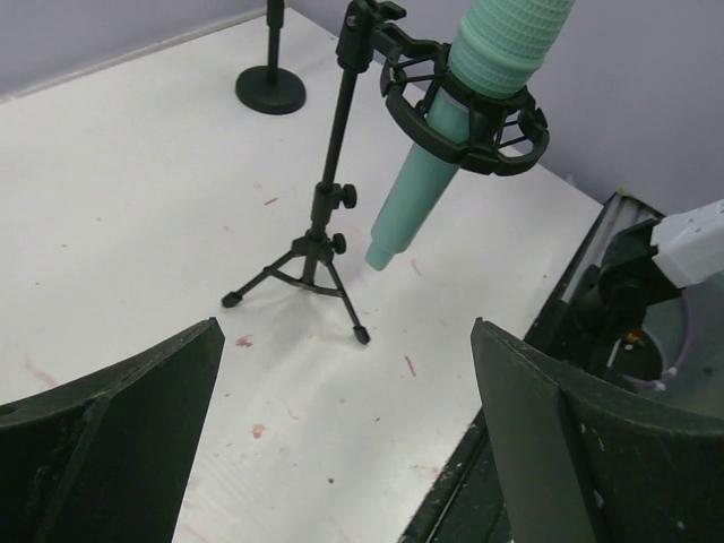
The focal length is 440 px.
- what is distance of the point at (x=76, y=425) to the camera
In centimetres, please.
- 8cm.
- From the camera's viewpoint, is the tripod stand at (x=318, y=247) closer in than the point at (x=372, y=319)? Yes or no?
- Yes.
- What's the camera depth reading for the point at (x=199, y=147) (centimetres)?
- 60cm.
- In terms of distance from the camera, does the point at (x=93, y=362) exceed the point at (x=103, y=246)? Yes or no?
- No.
